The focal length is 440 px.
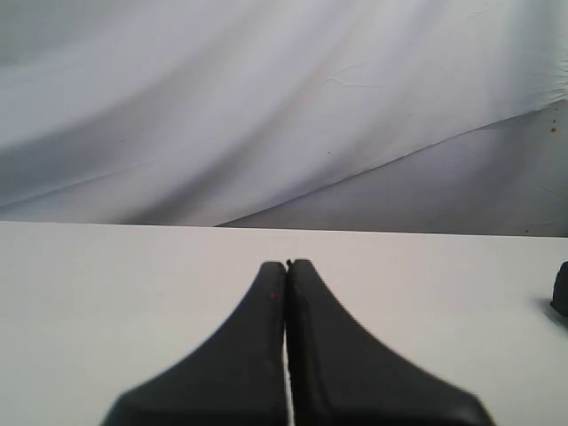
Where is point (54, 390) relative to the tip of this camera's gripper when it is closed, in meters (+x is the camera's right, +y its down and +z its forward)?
(-0.198, 0.138, 0.260)

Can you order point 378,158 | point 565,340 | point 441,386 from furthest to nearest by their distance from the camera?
point 378,158 > point 565,340 > point 441,386

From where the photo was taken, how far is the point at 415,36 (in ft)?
2.788

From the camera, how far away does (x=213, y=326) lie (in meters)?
0.473

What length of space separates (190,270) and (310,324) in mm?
518

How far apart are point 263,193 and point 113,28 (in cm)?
42.2

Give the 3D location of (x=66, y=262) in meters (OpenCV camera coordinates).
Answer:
(-0.287, 0.092, 0.585)

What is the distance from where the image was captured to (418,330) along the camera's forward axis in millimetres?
483

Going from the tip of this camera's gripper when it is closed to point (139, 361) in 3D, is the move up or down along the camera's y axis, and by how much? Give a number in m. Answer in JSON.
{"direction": "down", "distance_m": 0.128}

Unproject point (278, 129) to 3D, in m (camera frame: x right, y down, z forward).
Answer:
(-0.009, -0.131, 0.890)

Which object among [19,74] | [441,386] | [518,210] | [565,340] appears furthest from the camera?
[518,210]

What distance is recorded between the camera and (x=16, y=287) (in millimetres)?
524

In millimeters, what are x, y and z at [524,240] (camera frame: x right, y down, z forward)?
(396, 78, 724)

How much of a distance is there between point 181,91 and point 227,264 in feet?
1.285

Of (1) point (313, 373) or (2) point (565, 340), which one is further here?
(2) point (565, 340)

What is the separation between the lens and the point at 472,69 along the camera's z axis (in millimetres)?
884

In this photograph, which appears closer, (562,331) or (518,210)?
(562,331)

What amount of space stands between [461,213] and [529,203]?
6.08 inches

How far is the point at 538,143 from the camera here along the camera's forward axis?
95.8cm

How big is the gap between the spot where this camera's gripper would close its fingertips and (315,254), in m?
0.525

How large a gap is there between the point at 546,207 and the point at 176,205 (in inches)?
33.33

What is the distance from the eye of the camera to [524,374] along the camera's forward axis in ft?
1.400

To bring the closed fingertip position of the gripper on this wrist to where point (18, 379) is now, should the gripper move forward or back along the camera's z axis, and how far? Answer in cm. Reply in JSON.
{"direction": "forward", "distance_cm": 27.0}

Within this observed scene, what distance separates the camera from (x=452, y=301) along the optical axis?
0.542 metres

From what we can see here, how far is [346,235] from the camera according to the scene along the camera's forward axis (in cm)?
70.4

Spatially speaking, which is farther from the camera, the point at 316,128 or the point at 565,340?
the point at 316,128

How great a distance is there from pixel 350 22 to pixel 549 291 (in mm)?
560
